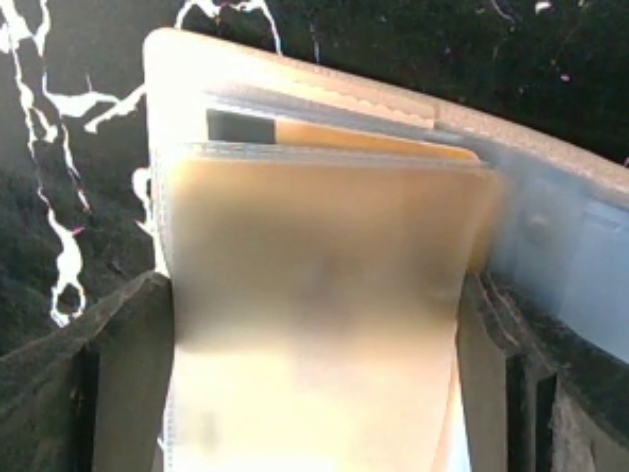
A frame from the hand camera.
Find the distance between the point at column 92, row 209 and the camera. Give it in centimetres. 20 cm
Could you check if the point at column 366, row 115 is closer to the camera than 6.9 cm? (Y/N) N
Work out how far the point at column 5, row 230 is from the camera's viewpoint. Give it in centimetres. 23 cm
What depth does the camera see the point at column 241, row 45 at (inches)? 6 in
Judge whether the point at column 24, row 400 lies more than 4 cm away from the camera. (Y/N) Y
